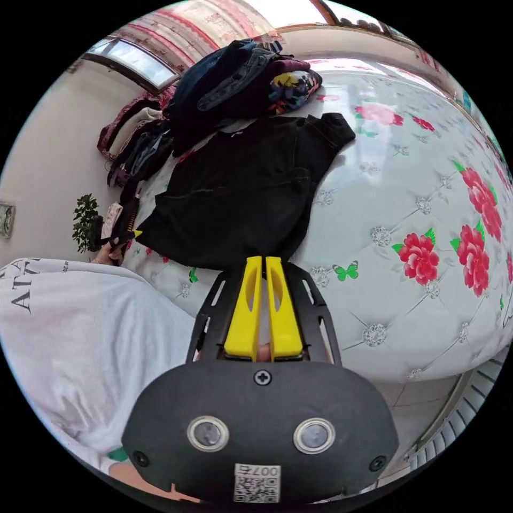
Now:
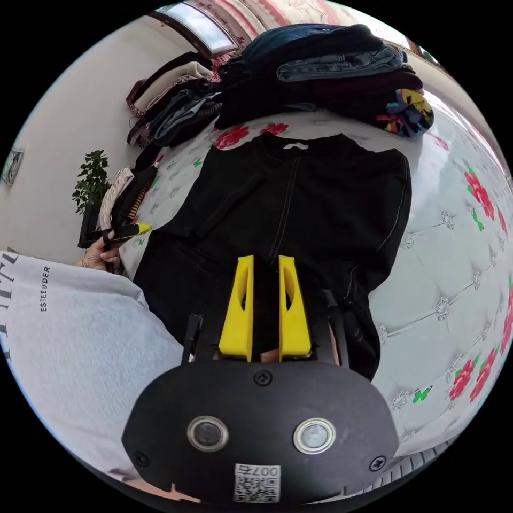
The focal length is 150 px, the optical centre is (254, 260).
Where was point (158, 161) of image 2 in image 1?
[138, 193]
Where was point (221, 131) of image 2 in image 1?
[178, 157]
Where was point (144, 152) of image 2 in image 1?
[124, 189]
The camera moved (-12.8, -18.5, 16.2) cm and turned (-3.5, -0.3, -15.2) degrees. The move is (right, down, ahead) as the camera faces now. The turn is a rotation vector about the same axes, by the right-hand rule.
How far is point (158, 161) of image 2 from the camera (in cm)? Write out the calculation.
Match in image 1: (138, 193)
Lens distortion: too large to triangulate
Estimated depth ≈ 81.0 cm
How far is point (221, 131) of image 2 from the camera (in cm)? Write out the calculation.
Match in image 1: (178, 157)
Lens distortion: too large to triangulate
Estimated depth ≈ 53.2 cm
